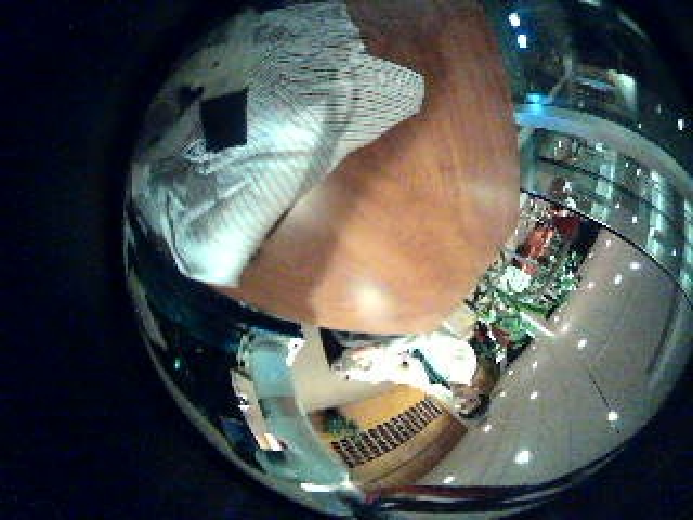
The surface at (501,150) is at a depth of 13.2 in.
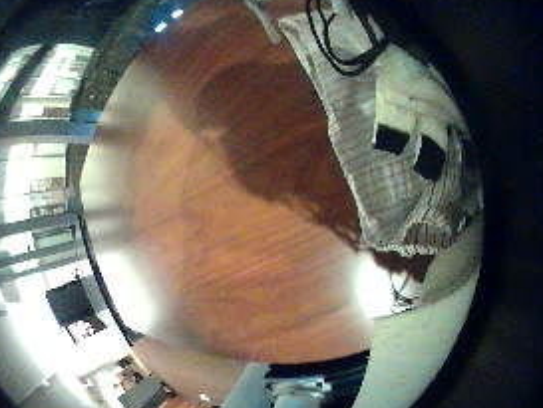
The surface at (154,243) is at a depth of 6.1 in.
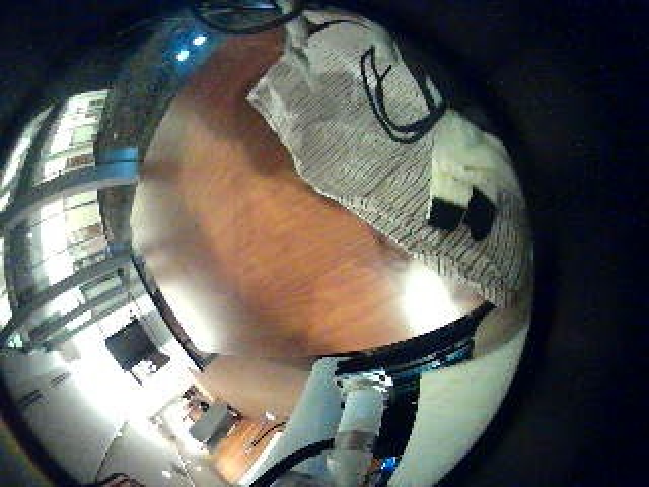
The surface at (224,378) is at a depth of 109.5 in.
